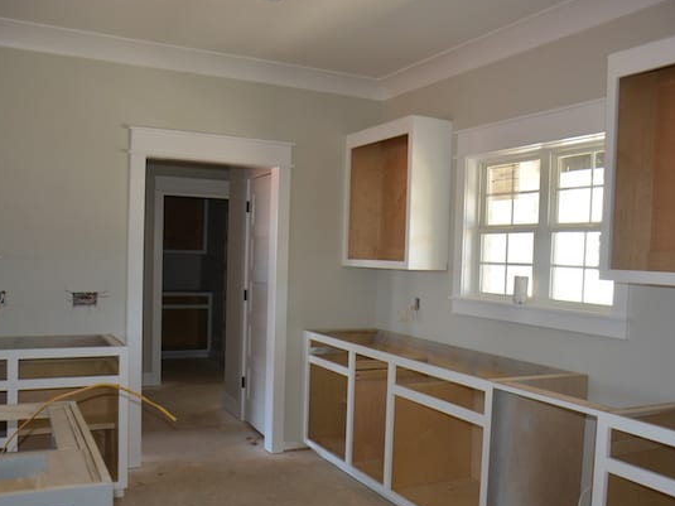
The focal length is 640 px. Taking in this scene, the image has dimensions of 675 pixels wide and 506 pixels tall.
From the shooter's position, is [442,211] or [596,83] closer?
[596,83]

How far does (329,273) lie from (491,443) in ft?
7.44

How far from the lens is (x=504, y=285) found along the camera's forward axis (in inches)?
152

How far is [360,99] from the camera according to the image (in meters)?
4.96

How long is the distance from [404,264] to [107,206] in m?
1.98

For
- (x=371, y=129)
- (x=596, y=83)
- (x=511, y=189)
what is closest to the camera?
(x=596, y=83)

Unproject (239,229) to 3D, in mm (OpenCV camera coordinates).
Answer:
(-881, -215, 5738)

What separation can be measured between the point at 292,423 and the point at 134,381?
4.01 ft

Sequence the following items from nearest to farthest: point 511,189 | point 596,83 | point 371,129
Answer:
point 596,83, point 511,189, point 371,129

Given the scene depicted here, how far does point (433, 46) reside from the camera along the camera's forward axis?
3.99m

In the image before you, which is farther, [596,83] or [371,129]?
[371,129]

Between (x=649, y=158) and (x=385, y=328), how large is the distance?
2723 mm

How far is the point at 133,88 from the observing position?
4.27 m

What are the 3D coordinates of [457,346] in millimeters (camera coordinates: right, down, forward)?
(777, 605, 4095)

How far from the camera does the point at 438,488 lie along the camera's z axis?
351 centimetres

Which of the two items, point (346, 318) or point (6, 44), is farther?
point (346, 318)

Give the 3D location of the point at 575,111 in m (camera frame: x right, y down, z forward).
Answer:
(1.23, -0.73, 3.25)

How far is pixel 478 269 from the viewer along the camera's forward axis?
4.04 m

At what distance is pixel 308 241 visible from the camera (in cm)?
483

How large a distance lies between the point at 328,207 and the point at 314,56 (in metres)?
1.14

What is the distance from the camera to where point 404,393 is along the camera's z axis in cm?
357

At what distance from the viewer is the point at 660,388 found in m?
2.78

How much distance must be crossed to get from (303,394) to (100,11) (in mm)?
2900
